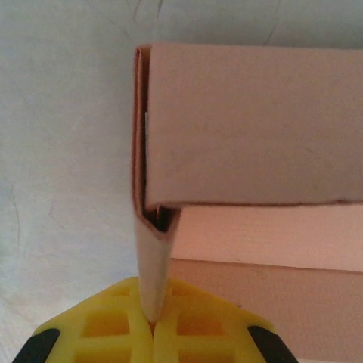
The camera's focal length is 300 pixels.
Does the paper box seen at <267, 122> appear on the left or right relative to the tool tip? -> Right
